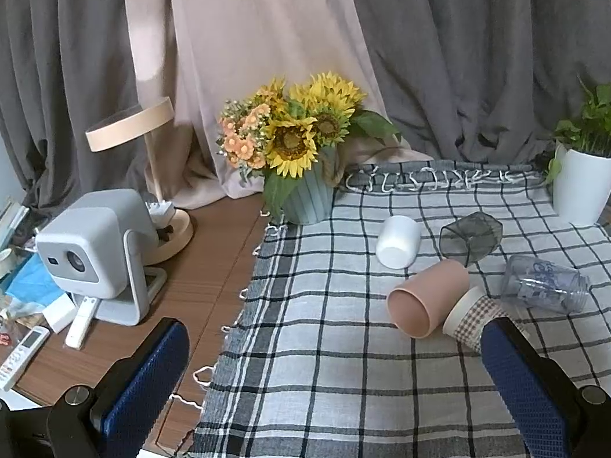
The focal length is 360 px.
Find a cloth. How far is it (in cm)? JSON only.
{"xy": [324, 404], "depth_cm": 36.2}
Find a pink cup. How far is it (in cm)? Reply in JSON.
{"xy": [424, 300], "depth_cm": 39.8}
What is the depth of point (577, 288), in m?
0.384
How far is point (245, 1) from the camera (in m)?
0.575
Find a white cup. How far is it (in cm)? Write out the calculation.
Pixel: (398, 240)
Opposite edges: (392, 269), (405, 216)
Apparent size = √((405 - 392)² + (269 - 216)²) = 55 px
Real size ≈ 8.5 cm
Distance from the camera = focal length × real size / apparent size = 360 × 8.5 / 55 = 55.6 cm
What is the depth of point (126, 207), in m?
0.475
